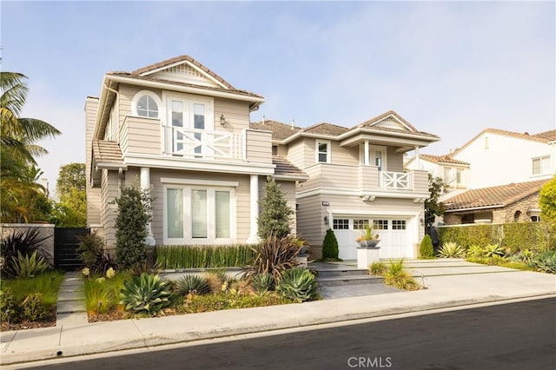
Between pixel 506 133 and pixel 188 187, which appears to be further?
pixel 506 133

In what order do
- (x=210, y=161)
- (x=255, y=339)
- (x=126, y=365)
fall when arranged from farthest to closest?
1. (x=210, y=161)
2. (x=255, y=339)
3. (x=126, y=365)

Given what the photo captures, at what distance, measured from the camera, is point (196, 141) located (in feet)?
49.8

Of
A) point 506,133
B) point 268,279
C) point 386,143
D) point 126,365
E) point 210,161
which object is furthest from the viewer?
point 506,133

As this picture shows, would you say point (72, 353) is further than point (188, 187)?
No

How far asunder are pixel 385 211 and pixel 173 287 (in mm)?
13489

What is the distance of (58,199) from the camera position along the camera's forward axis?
3641cm

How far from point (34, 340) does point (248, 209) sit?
880 centimetres

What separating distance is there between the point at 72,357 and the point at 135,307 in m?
2.84

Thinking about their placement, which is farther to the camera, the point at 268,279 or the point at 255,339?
the point at 268,279

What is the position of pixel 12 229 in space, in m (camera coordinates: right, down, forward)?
(-7.93, 1.34, 14.07)

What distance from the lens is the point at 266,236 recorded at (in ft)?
47.0

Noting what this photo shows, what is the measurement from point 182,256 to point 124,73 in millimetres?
6368

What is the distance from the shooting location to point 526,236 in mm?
20875

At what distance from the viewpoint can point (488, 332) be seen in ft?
28.6

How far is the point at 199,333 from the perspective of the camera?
901 centimetres

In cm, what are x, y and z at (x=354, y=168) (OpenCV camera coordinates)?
(365, -76, 2236)

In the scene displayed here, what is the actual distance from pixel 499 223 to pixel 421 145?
5.29 m

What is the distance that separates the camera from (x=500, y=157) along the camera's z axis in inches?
1316

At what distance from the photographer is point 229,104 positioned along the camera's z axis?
17375 mm

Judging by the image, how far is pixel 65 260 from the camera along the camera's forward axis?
53.5ft

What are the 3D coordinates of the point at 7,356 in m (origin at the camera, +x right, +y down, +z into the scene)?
(-4.29, 2.72, 7.46)

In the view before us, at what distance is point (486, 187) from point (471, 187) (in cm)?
151
